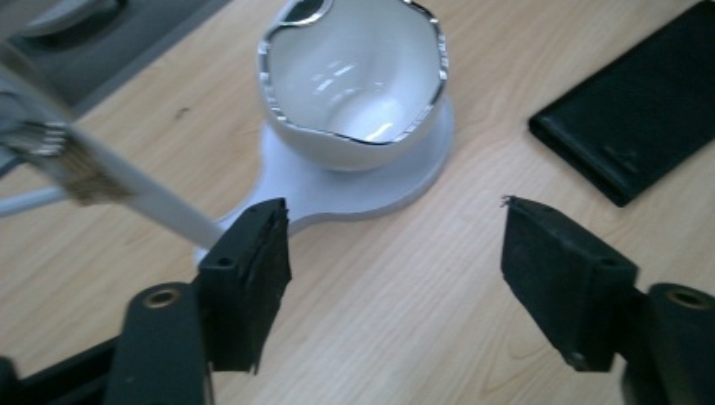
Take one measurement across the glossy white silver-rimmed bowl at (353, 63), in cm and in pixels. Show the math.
Actual span ≈ 12.1 cm
Edge pixels: (260, 85), (444, 85)
Apparent span = 444 − 260 = 184 px
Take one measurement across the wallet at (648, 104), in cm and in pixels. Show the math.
Actual span ≈ 9.4 cm
Edge pixels: (617, 59), (685, 157)
Apparent span = √((685 − 617)² + (157 − 59)²) = 119 px
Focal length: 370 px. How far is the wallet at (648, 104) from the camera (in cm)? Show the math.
Depth = focal length × actual span / apparent span = 370 × 9.4 / 119 = 29.2 cm
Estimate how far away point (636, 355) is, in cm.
6.6
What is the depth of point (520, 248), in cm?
9.5
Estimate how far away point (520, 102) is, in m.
0.32
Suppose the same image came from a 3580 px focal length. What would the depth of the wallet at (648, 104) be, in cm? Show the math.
Depth = focal length × actual span / apparent span = 3580 × 9.4 / 119 = 282.8 cm
